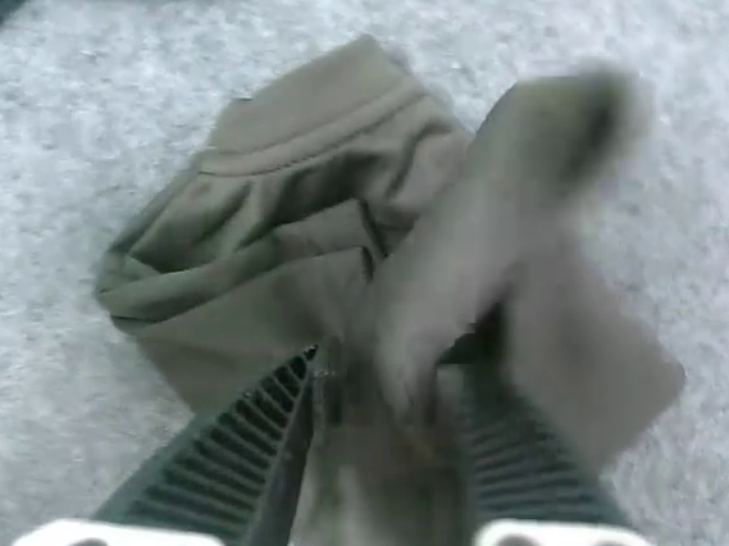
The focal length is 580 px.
### The spot at x=546, y=32 and the spot at x=264, y=335: which is further from the camera?
spot at x=546, y=32

### Which of the spot at x=100, y=536 and the spot at x=89, y=233 is the camera farther from?
spot at x=89, y=233

### what is distance of the spot at x=616, y=196 to the camera
Answer in m. No need to be exact.
0.22

### Nearer to camera: the spot at x=516, y=404, or the dark shirt located at x=283, y=248?
spot at x=516, y=404

